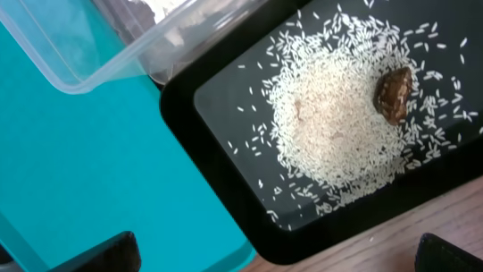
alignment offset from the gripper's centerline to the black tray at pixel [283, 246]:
0.6 cm right, 13.3 cm down.
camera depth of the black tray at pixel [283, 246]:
27.5 cm.
